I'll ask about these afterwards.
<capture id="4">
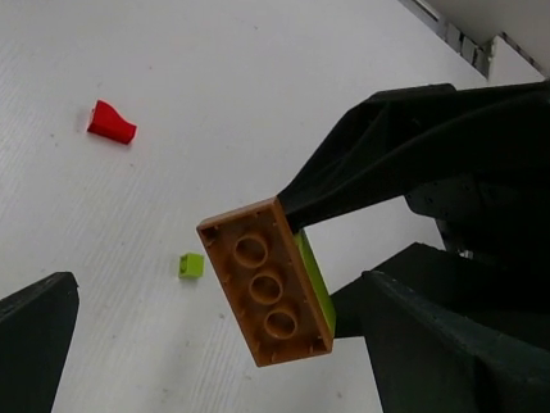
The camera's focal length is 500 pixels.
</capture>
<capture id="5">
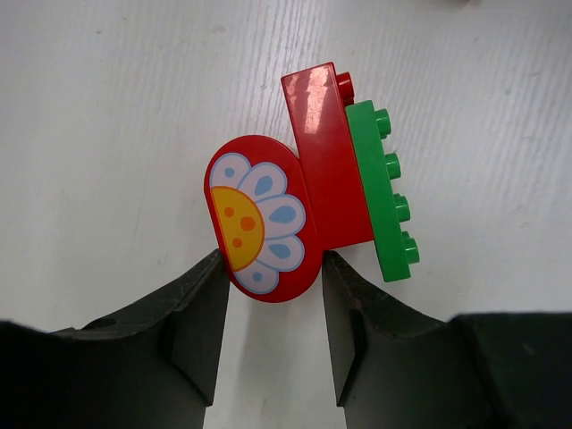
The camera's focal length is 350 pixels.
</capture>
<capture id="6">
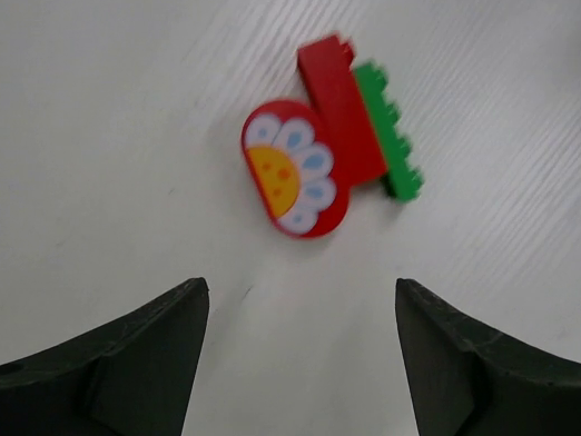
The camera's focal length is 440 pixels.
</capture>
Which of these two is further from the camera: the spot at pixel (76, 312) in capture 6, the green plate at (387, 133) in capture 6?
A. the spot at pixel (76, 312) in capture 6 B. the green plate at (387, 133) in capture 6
A

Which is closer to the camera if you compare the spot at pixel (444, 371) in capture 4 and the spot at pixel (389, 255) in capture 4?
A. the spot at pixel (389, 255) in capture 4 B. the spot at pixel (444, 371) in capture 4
B

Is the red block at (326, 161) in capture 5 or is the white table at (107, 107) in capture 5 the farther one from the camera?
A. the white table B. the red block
A

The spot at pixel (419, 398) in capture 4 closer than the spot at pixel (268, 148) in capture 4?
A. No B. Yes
B

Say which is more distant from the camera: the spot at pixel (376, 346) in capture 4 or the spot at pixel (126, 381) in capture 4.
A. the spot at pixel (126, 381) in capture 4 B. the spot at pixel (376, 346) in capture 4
A

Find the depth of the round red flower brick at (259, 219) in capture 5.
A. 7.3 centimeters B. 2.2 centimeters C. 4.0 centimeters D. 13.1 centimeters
D

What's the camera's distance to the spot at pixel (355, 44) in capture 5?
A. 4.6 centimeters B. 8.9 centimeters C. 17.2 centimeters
C

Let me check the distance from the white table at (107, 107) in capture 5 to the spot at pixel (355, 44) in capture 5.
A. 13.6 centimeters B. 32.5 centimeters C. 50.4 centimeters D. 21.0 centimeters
A

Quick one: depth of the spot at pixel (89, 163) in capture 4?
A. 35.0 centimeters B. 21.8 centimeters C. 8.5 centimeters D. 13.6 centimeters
A

